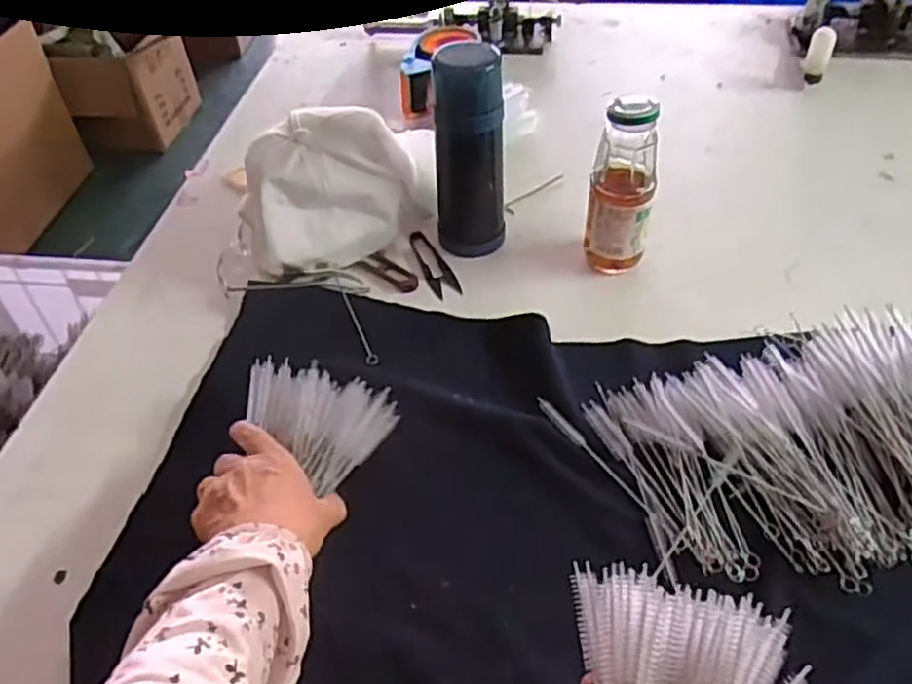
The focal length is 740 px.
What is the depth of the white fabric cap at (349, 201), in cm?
73.8
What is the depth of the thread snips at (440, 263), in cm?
75.6
